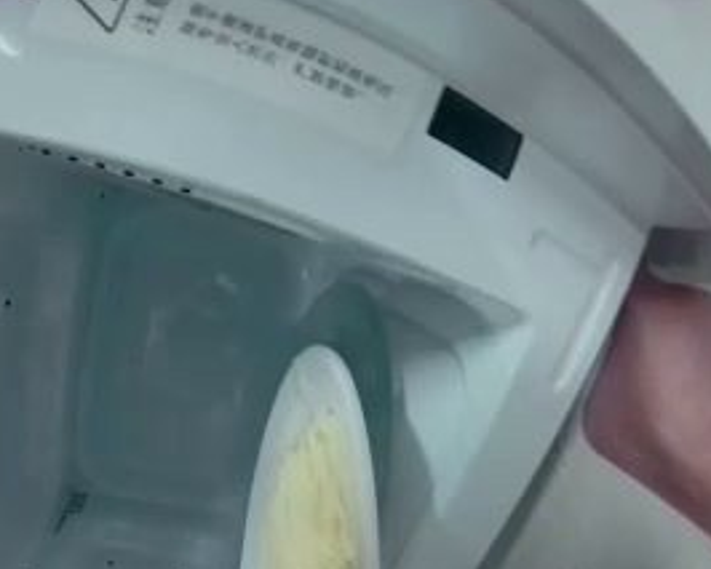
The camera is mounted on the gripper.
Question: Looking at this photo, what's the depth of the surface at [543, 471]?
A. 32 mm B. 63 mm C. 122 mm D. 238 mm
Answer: C. 122 mm

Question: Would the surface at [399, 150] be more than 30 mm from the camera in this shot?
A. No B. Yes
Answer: B. Yes

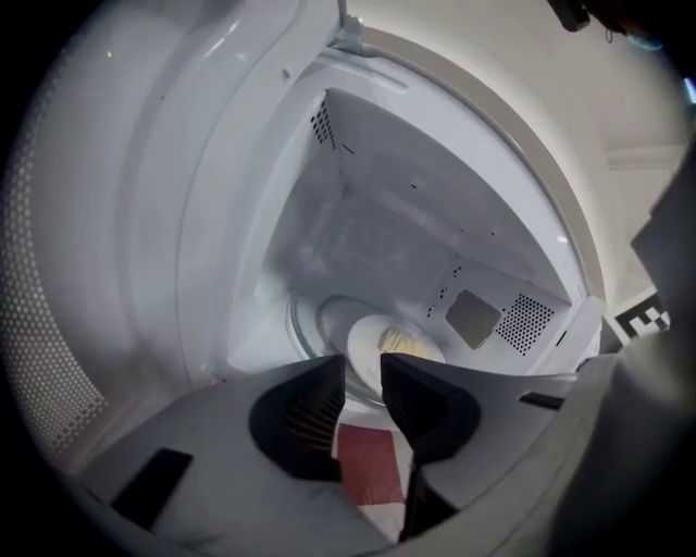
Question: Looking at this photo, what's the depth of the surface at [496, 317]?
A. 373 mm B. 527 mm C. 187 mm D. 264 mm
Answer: C. 187 mm

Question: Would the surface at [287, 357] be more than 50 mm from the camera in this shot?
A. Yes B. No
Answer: A. Yes

